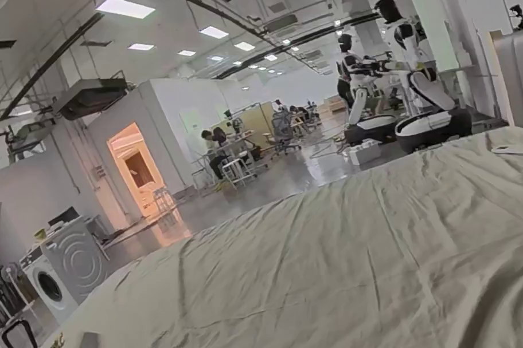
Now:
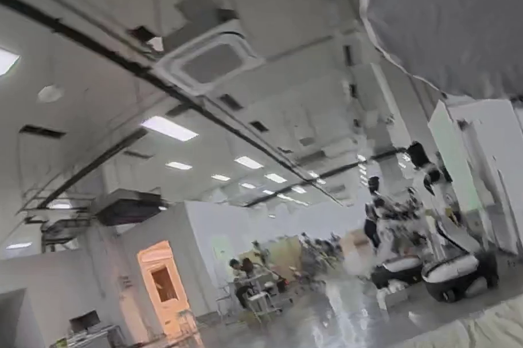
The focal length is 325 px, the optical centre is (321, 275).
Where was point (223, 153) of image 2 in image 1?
[187, 26]
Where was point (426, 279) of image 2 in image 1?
[399, 134]
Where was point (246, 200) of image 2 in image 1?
[216, 72]
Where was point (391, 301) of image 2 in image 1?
[364, 158]
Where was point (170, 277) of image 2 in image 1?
[143, 160]
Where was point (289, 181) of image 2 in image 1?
[260, 49]
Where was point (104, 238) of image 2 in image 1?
[71, 133]
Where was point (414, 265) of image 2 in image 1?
[388, 123]
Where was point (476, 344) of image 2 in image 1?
[429, 166]
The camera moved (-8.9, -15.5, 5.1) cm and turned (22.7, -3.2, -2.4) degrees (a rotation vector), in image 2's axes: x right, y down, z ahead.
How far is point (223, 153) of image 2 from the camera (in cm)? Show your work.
Match in image 1: (187, 26)
Lens distortion: too large to triangulate
Depth by eye ≈ 775.3 cm
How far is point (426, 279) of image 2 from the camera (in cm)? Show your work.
Match in image 1: (399, 134)
Lens distortion: too large to triangulate
Depth by eye ≈ 305.2 cm
